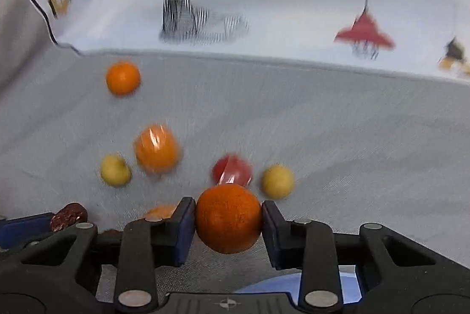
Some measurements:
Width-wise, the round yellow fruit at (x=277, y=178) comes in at 2.6 cm.
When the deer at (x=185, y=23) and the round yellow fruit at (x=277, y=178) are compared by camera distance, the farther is the deer.
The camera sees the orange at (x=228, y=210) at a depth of 13.0 cm.
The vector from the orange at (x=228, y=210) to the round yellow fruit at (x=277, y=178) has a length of 11.6 cm.
